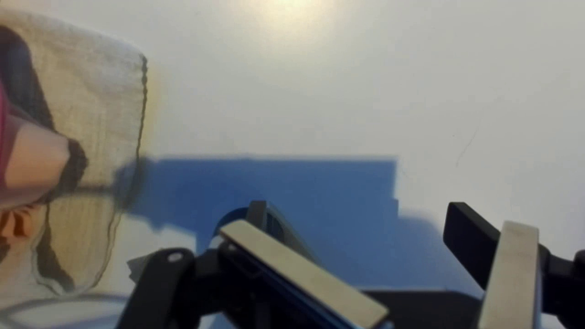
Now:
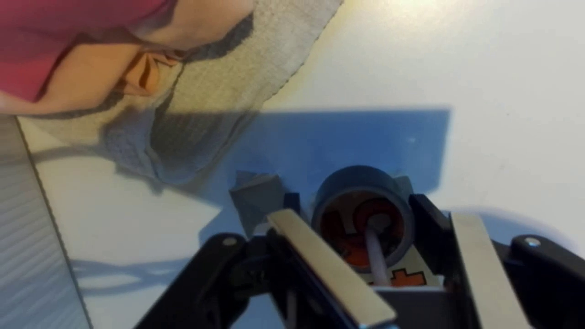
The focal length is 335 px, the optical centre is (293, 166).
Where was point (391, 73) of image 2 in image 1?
[203, 149]
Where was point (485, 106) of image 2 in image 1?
[278, 145]
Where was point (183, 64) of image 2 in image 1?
[47, 204]
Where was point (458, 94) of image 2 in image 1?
[256, 145]
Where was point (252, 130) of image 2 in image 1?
[124, 227]
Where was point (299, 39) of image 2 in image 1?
[125, 153]
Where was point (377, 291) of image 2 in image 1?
on the gripper
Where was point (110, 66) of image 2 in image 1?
out of view
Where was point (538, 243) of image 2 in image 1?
on the gripper
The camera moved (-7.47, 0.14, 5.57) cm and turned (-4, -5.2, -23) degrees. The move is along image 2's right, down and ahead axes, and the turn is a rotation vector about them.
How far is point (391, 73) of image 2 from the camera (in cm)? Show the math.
Match in image 1: (203, 149)
Lens distortion: small
Corrected for the turn = (203, 149) rotated by (4, 5.2, 23) degrees = (252, 99)
Disparity in x = 252 - 391 = -139 px
Pixels from centre = 252 - 293 = -41 px
Depth = (focal length * move right - pixels from centre * move ahead) / disparity = (335 * (-7.47) - (-41) * 5.57) / (-139) = (-2502.45 - (-228.37)) / (-139) = -2274.08 / (-139) = 16.4 cm
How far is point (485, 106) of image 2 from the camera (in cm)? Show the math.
Match in image 1: (278, 145)
Lens distortion: small
Corrected for the turn = (278, 145) rotated by (4, 5.2, 23) degrees = (322, 124)
Disparity in x = 322 - 485 = -163 px
Pixels from centre = 322 - 293 = 29 px
Depth = (focal length * move right - pixels from centre * move ahead) / disparity = (335 * (-7.47) - 29 * 5.57) / (-163) = (-2502.45 - 161.53) / (-163) = -2663.98 / (-163) = 16.3 cm
